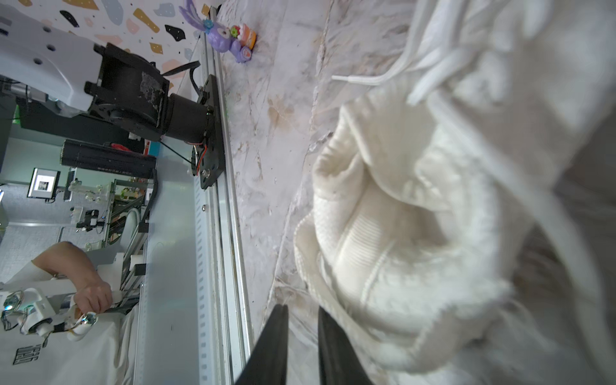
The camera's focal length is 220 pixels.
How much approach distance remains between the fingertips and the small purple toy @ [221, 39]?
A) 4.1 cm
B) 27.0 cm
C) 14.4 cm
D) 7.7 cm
B)
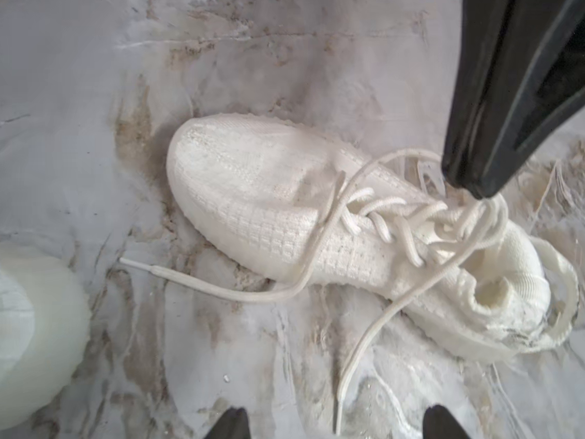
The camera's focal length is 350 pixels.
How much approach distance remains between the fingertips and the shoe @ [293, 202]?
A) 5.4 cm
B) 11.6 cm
B)
